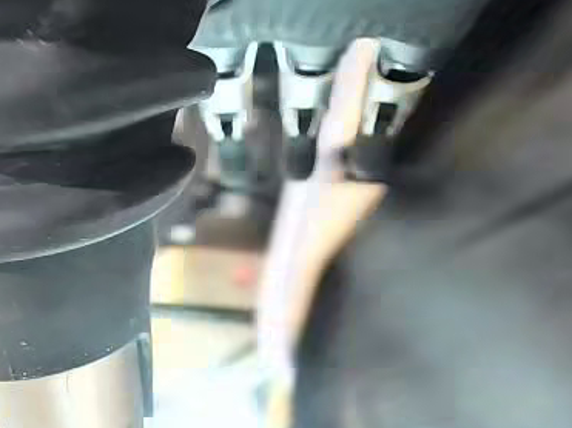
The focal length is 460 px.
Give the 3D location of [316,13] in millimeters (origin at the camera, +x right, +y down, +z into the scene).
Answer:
(6, -39, 98)

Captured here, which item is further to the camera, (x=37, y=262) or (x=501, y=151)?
(x=501, y=151)

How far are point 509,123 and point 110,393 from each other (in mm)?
133

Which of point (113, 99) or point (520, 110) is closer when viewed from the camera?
point (113, 99)

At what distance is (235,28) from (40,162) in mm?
60

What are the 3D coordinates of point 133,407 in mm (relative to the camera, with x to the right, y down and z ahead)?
(-25, 32, 72)

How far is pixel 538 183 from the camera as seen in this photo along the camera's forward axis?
5.52 inches

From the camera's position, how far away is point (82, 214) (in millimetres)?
52

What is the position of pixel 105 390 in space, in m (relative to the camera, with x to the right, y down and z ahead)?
(-0.027, 0.026, 0.066)

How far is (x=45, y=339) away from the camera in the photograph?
0.058 meters

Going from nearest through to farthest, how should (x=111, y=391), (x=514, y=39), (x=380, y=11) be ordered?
(x=111, y=391) < (x=380, y=11) < (x=514, y=39)

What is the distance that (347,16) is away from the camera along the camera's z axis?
3.93 inches

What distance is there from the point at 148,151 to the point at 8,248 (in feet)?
0.071

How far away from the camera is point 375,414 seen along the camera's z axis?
0.183 m

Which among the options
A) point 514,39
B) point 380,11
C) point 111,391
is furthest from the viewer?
point 514,39

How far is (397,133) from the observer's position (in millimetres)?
148

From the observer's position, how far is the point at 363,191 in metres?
0.191

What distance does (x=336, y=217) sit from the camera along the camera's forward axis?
19.8 centimetres

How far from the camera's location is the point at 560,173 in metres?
0.136

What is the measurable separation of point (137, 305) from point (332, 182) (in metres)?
0.131

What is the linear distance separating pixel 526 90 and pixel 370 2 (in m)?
0.071

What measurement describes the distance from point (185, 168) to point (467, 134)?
11.0cm

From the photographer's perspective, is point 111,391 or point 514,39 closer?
point 111,391
